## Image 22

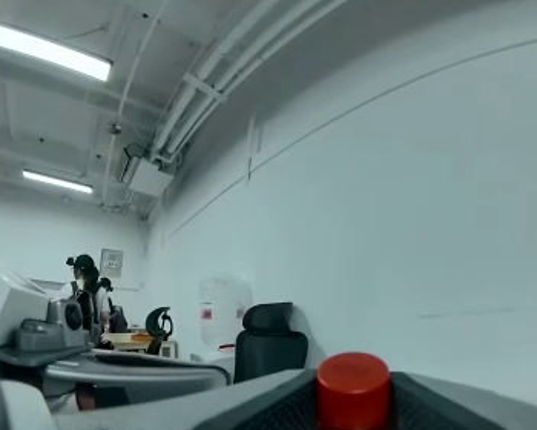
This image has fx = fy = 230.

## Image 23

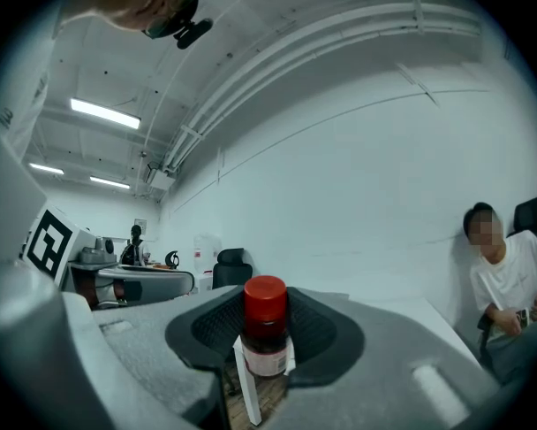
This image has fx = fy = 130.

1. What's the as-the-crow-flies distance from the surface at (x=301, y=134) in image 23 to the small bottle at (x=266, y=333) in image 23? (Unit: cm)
137.9 centimetres
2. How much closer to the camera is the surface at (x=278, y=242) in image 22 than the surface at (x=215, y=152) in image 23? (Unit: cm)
69.2 centimetres
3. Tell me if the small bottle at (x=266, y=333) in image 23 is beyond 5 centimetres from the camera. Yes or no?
yes
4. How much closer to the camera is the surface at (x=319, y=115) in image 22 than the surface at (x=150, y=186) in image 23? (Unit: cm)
197.2 centimetres
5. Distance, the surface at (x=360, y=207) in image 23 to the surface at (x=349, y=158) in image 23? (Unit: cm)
36.6 centimetres
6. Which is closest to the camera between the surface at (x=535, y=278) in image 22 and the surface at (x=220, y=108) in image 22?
the surface at (x=535, y=278) in image 22
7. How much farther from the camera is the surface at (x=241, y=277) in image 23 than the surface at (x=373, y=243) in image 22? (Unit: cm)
24.5 centimetres
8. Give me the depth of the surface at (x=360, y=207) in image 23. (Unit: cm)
75.6 centimetres
